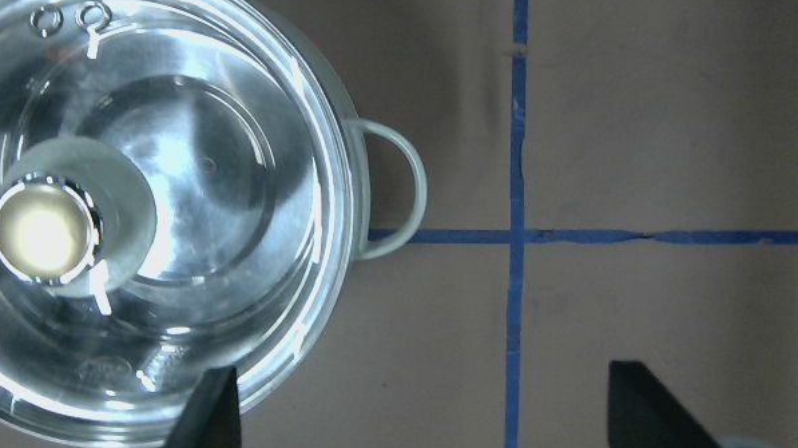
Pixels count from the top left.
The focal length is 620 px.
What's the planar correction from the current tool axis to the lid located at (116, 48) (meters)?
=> left: 0.165 and up: 0.097
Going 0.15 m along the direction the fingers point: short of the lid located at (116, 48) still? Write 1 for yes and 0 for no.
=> 1
